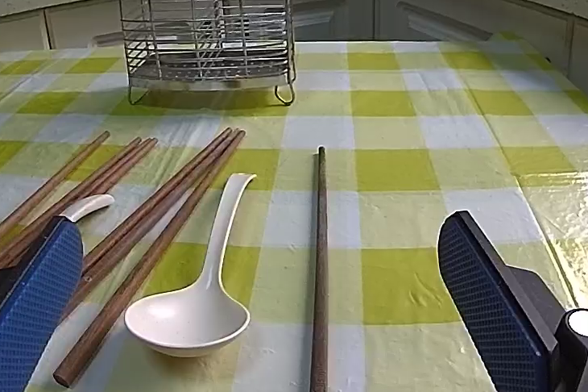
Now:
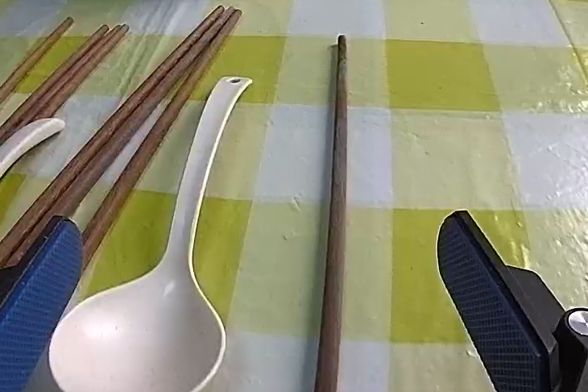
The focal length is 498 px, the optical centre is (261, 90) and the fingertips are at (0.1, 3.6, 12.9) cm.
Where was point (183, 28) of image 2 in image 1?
[201, 142]
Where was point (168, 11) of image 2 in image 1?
[188, 131]
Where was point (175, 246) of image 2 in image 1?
[208, 270]
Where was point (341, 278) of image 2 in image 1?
[327, 289]
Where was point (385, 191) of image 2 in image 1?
[355, 239]
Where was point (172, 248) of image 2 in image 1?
[206, 271]
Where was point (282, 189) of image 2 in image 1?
[281, 240]
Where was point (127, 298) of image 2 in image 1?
[175, 297]
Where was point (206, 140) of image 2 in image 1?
[226, 209]
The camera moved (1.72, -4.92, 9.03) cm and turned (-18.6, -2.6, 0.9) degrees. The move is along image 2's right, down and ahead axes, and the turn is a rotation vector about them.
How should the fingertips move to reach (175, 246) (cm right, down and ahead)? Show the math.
In image 1: (208, 270)
Lens distortion: small
Without the rotation = (208, 270) rotated by (18.6, 2.6, -0.9) degrees = (235, 101)
Parallax in y = 101 − 246 = -145 px
Pixels from centre = 101 − 90 = 11 px
Depth = (focal length × move down − pixels from centre × move ahead) / parallax = (498 × (-4.92) − 11 × 9.03) / (-145) = (-2450.16 − 99.33) / (-145) = -2549.49 / (-145) = 17.6 cm
Right of the camera ≈ -3.2 cm
Down from the camera ≈ 5.8 cm
From the fingertips = (right, down, depth) − fingertips = (-3.2, 5.8, 17.6) − (0.1, 3.6, 12.9) = (-3.3, 2.2, 4.7) cm
Between the fingers? no
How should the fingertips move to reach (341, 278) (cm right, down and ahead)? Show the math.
In image 1: (327, 289)
Lens distortion: large, but it mostly cancels out here
Without the rotation = (327, 289) rotated by (18.6, 2.6, -0.9) degrees = (347, 117)
Parallax in y = 117 − 278 = -161 px
Pixels from centre = 117 − 90 = 27 px
Depth = (focal length × move down − pixels from centre × move ahead) / parallax = (498 × (-4.92) − 27 × 9.03) / (-161) = (-2450.16 − 243.81) / (-161) = -2693.97 / (-161) = 16.7 cm
Right of the camera ≈ 2.9 cm
Down from the camera ≈ 6.7 cm
From the fingertips = (right, down, depth) − fingertips = (2.9, 6.7, 16.7) − (0.1, 3.6, 12.9) = (2.8, 3.1, 3.8) cm
Between the fingers? no
